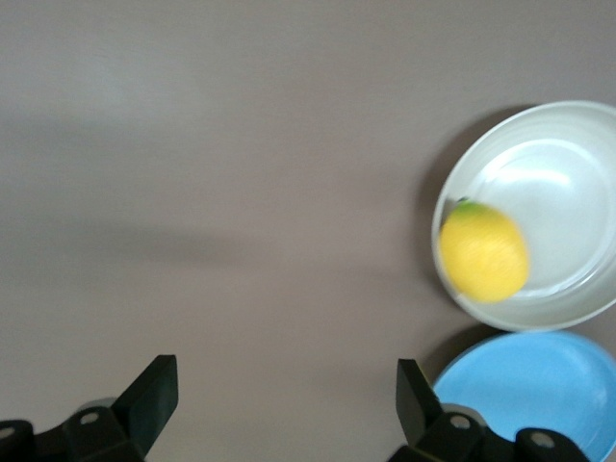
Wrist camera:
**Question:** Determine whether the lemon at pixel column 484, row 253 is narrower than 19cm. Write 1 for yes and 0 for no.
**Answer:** 1

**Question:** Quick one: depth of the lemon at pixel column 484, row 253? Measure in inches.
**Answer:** 11.0in

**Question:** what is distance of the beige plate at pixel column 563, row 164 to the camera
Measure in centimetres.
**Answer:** 31.3cm

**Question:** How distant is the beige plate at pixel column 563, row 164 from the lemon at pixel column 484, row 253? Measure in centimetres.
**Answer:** 11.6cm

